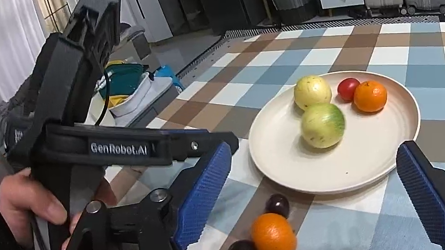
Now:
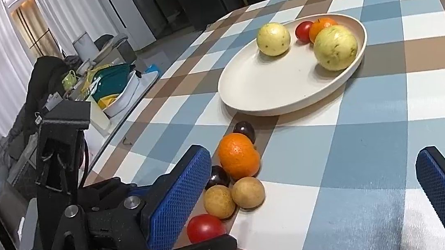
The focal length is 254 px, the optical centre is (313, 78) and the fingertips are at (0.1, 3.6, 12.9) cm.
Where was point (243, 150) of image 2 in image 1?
[280, 236]
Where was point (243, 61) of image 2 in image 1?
[275, 112]
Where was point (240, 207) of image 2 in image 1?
out of view
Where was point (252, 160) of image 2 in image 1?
[289, 247]
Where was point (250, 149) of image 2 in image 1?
[288, 234]
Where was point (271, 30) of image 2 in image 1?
[312, 86]
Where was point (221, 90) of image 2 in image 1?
[251, 147]
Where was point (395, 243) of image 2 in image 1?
out of view
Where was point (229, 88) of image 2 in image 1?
[262, 149]
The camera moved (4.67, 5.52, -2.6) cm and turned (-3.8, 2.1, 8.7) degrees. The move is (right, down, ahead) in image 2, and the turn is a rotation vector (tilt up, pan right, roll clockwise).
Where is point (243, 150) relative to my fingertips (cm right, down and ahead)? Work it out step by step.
In image 1: (280, 236)
Lens distortion: too large to triangulate
Estimated depth ≈ 20.3 cm
Right of the camera ≈ -6.0 cm
Down from the camera ≈ 6.1 cm
Offset = (right, down, depth) − fingertips = (-6.0, 6.1, 20.3) − (0.1, 3.6, 12.9) = (-6.1, 2.5, 7.4) cm
Between the fingers? no
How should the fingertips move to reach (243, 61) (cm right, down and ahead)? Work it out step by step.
In image 1: (275, 112)
Lens distortion: small
Without the rotation = (275, 112) rotated by (3.8, -2.1, -8.7) degrees = (270, 101)
Parallax in y = 101 − 61 = 40 px
Pixels from centre = 101 − 78 = 23 px
Depth = (focal length × move down − pixels from centre × move ahead) / parallax = (254 × 5.52 − 23 × (-2.6)) / 40 = (1402.08 − (-59.8)) / 40 = 1461.88 / 40 = 36.5 cm
Right of the camera ≈ -10.5 cm
Down from the camera ≈ -2.6 cm
Offset = (right, down, depth) − fingertips = (-10.5, -2.6, 36.5) − (0.1, 3.6, 12.9) = (-10.6, -6.2, 23.6) cm
Between the fingers? no
